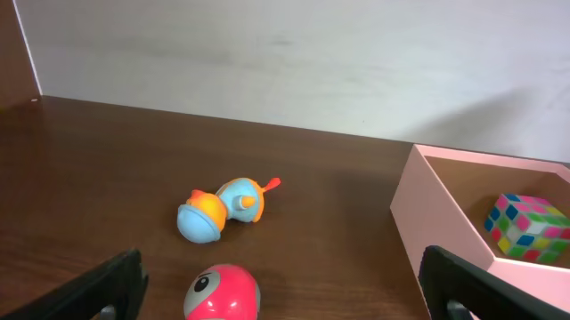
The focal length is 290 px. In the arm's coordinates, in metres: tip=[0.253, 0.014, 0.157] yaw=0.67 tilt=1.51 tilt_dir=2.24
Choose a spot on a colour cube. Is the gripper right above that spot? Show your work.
Colour cube: at (527, 226)
Where the gripper would land: below the image
Error right in the image ~ 0.289 m
Error up in the image ~ 0.179 m
Image right, in the arm's axes = (cos(yaw), sin(yaw)) = (cos(0.67), sin(0.67)) = (0.784, 0.621)
Image up, in the arm's axes = (-sin(yaw), cos(yaw)) = (-0.621, 0.784)
Move = error right * image right + error up * image up = 0.289 * (0.784, 0.621) + 0.179 * (-0.621, 0.784) = (0.115, 0.320) m
Target = tip + move = (0.253, 0.014) + (0.115, 0.320) = (0.368, 0.334) m
Distance to move = sqrt(0.115**2 + 0.320**2) = 0.340 m
Lined up (within 0.02 m)? 0.340 >= 0.02, so no
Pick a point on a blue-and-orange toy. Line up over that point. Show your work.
Blue-and-orange toy: at (236, 204)
Where the gripper would land: below the image
Error right in the image ~ -0.040 m
Error up in the image ~ 0.196 m
Image right, in the arm's axes = (cos(yaw), sin(yaw)) = (cos(0.67), sin(0.67)) = (0.784, 0.621)
Image up, in the arm's axes = (-sin(yaw), cos(yaw)) = (-0.621, 0.784)
Move = error right * image right + error up * image up = -0.040 * (0.784, 0.621) + 0.196 * (-0.621, 0.784) = (-0.153, 0.129) m
Target = tip + move = (0.253, 0.014) + (-0.153, 0.129) = (0.100, 0.143) m
Distance to move = sqrt((-0.153)**2 + 0.129**2) = 0.200 m
Lined up already (within 0.02 m)? 0.200 >= 0.02, so no
